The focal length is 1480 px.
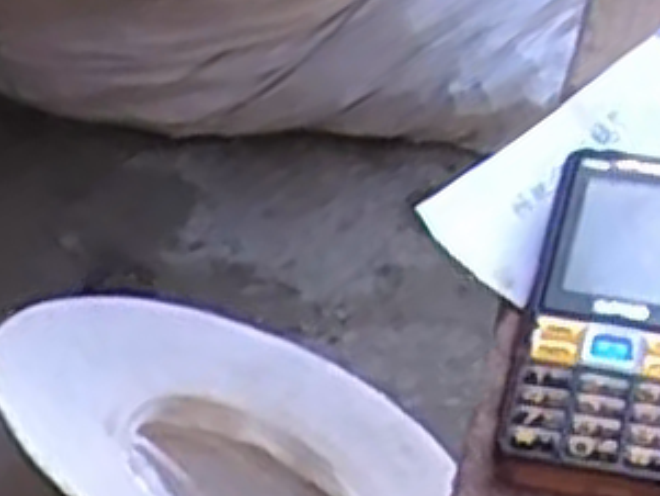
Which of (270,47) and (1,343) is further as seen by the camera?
(270,47)

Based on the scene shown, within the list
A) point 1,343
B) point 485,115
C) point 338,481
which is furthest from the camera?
point 485,115

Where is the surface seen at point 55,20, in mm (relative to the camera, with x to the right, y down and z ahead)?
(-191, -159, 1065)

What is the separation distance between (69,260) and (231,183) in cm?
13.2

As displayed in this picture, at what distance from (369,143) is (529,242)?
2.112ft

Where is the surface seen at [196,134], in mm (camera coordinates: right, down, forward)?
(-103, -88, 1167)

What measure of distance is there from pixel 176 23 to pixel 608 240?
0.626 meters

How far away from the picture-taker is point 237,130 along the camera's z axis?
3.778 ft

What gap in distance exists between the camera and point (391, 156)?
1.104 meters

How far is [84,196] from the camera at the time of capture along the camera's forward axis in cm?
116.6

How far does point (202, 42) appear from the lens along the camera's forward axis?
1.061 meters

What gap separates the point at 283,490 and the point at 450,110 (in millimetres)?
322

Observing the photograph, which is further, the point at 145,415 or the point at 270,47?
the point at 270,47

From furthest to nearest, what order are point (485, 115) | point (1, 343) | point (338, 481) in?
point (485, 115) > point (338, 481) > point (1, 343)

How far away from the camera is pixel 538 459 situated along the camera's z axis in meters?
0.418

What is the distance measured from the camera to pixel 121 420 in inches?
32.33

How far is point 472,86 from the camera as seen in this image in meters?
1.066

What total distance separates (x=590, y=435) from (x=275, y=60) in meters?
0.723

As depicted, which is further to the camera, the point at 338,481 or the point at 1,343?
the point at 338,481

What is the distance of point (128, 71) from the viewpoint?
3.566 ft

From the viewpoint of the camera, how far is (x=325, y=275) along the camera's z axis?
106.9cm

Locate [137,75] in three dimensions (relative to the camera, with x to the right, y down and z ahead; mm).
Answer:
(-138, -124, 1090)

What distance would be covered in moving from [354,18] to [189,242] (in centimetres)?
20.1
